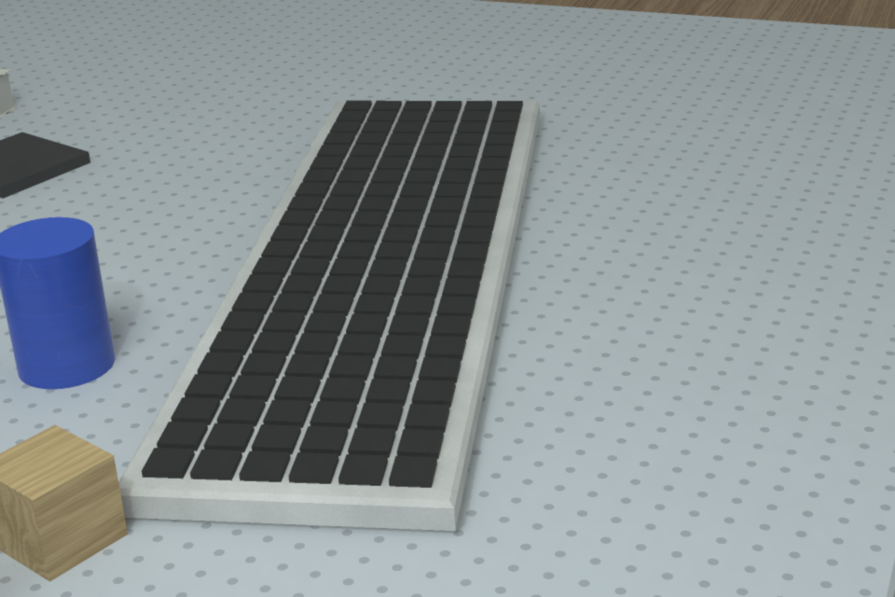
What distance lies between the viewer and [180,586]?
518mm

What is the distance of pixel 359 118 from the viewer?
2.917ft

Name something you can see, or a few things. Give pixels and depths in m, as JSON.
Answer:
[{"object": "keyboard", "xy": [351, 331], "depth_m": 0.647}, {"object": "cylinder", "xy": [55, 302], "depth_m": 0.628}]

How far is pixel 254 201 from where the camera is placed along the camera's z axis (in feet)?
2.71

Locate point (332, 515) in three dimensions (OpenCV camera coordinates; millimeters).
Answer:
(-43, 80, 541)

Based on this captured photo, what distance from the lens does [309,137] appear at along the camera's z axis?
2.993 feet

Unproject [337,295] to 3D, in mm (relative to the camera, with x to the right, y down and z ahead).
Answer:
(-51, -2, 679)

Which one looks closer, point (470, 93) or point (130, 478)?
point (130, 478)

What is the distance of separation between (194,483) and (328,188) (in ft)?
0.92

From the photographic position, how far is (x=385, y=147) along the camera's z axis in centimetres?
84.4

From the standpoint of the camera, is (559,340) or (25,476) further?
(559,340)

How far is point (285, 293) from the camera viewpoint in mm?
683

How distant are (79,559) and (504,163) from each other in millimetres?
369

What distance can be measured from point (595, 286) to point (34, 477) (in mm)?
299

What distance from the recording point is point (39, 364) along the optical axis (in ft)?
2.10

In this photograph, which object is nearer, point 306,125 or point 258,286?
point 258,286

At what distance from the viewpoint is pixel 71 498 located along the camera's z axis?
52.1cm

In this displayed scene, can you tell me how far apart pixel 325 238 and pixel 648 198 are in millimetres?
187
